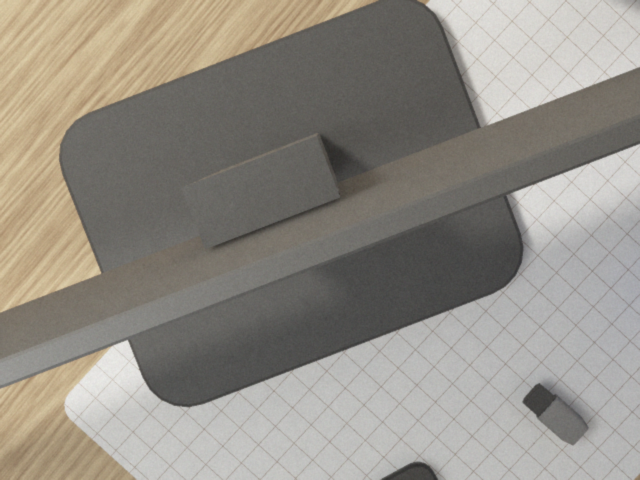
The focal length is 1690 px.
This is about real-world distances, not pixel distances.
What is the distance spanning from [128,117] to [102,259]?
0.078 m

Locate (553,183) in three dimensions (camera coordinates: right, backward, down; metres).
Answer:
(0.127, -0.919, -0.031)

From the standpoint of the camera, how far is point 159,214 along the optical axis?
91.1 cm

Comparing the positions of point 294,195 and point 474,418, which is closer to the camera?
point 294,195

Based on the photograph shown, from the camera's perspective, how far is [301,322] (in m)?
0.914

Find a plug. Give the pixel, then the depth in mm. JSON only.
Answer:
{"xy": [555, 414], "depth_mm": 913}

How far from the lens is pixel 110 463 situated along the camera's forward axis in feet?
3.055

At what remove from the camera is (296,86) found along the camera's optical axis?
2.971 feet

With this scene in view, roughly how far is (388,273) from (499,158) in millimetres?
390

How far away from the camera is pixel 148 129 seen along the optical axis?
907 mm

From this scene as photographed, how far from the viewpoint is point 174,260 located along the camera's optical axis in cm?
68.1

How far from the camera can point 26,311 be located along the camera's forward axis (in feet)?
2.419

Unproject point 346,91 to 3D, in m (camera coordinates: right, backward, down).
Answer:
(0.014, -0.906, -0.080)

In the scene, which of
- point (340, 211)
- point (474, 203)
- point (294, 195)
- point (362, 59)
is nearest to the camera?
point (474, 203)

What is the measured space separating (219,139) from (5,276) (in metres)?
0.141

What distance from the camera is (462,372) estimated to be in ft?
3.038

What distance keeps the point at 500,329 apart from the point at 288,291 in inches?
4.66

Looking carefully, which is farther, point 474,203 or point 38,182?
point 38,182
